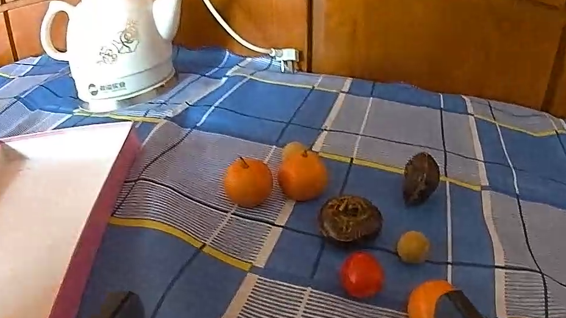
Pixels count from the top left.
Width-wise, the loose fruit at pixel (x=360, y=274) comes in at 1.1 in.
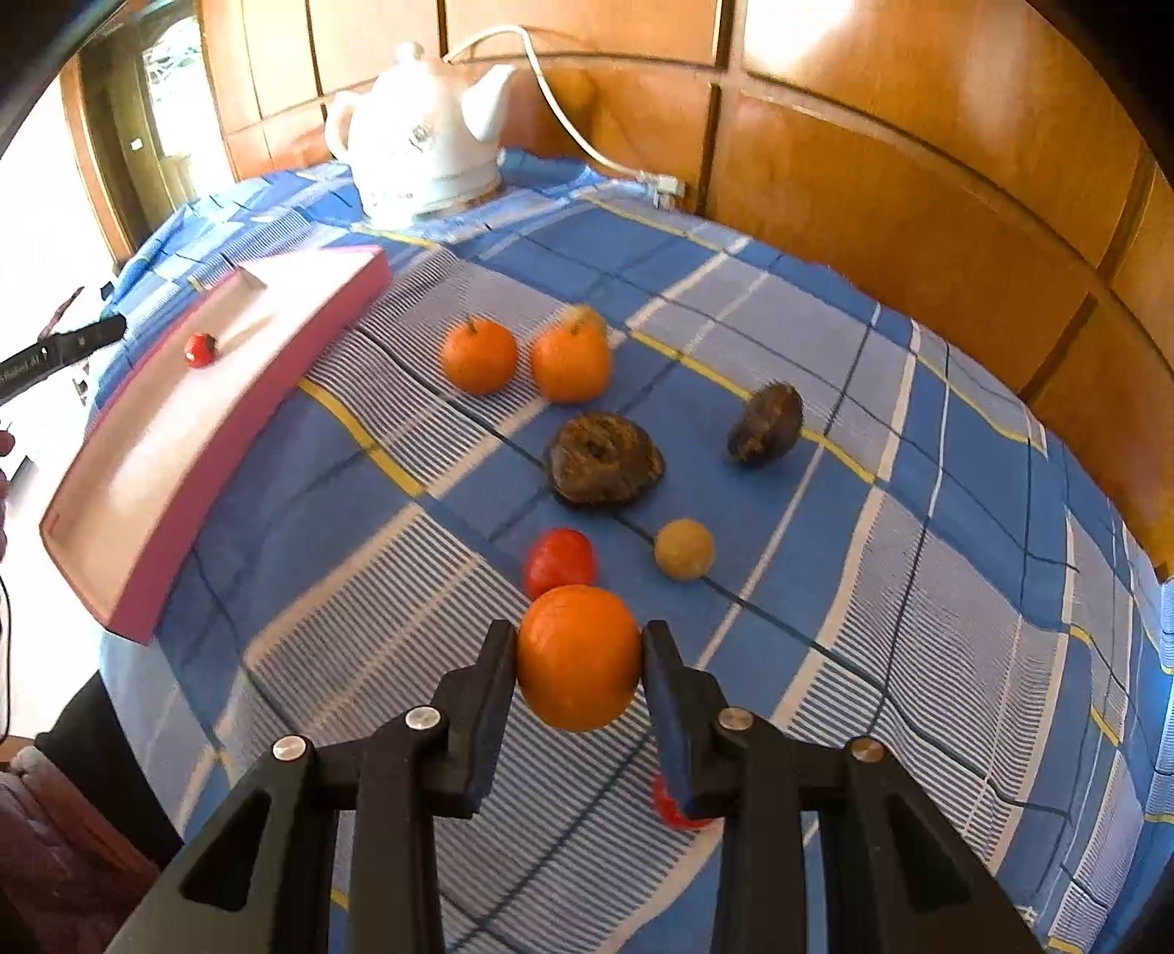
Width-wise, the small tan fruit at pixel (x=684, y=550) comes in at 0.9 in.
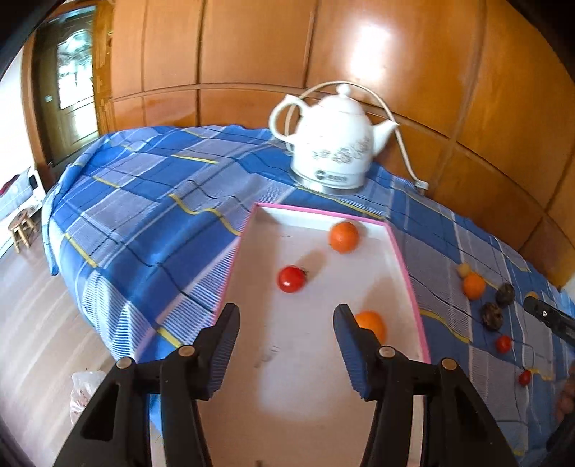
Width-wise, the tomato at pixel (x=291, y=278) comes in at 1.2 in.
